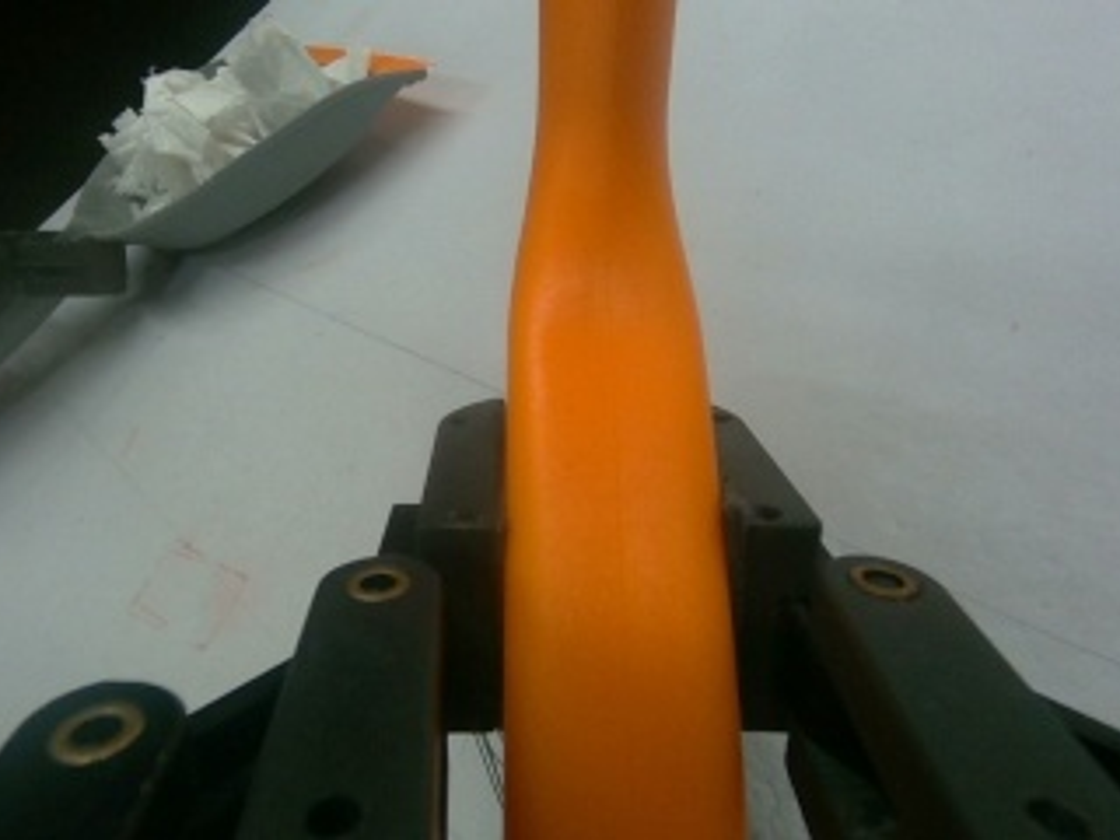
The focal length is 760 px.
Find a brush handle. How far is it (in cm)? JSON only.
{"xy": [617, 526], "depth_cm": 7.6}
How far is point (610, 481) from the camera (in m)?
0.078
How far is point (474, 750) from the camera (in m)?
0.164
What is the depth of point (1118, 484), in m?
0.138
